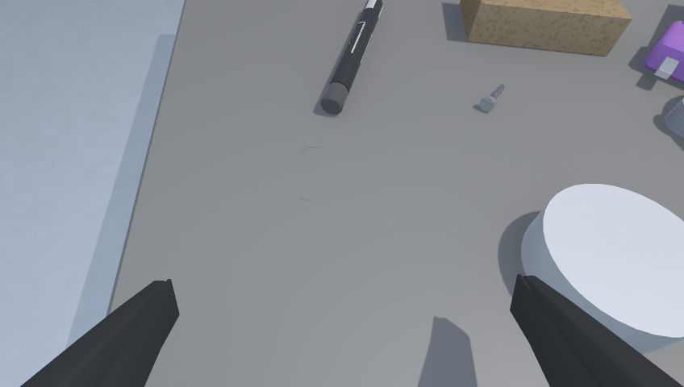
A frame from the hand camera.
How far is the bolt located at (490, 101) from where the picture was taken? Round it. 7 in
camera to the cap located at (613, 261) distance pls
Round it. 5 in
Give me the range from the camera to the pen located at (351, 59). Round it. 7 in
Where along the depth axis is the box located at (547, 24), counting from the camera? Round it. 8 in
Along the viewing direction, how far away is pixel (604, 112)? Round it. 7 in
